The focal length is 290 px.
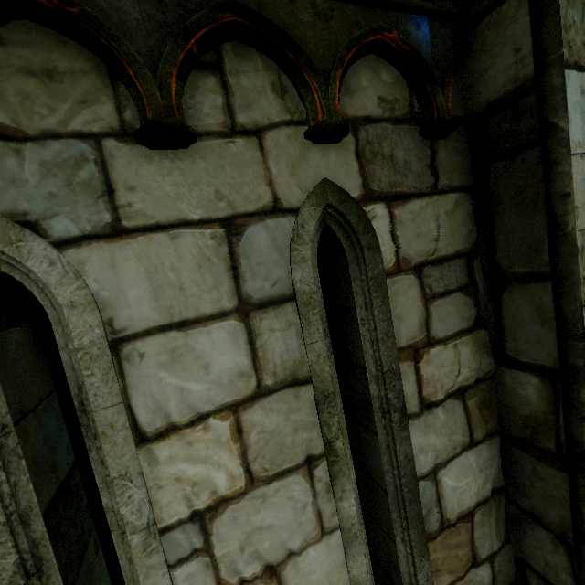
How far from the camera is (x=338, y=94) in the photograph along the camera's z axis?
1033 millimetres

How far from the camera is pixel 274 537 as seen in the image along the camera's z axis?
1021 millimetres

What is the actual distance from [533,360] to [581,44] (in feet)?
4.14

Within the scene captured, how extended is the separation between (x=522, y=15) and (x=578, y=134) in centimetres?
49

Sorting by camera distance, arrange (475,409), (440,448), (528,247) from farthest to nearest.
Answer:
(475,409)
(440,448)
(528,247)

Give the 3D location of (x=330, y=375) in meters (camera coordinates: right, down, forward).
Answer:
(0.14, 0.30, 1.08)

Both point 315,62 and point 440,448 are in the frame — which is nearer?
point 315,62

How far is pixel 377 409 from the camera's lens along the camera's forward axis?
122 centimetres

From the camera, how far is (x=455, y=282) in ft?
4.31

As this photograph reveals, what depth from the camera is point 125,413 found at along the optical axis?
2.72 ft

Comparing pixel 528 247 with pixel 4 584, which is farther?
pixel 528 247

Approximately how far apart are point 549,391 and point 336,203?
3.85 feet

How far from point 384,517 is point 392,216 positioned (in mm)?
1337

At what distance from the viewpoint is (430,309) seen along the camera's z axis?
1254 mm

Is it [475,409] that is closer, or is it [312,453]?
[312,453]

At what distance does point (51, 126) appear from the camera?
754mm

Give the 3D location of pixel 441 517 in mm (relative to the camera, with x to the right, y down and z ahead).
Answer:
(669, 1015, 1317)

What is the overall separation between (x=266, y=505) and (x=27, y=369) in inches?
34.8

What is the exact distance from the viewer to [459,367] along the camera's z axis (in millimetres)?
1335

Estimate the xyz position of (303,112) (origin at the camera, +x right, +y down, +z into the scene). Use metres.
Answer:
(0.04, -0.62, 1.01)

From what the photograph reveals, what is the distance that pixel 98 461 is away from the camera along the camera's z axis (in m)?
0.85

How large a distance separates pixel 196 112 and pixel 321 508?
55.9 inches

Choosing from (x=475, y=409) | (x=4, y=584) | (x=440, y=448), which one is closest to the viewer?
(x=4, y=584)
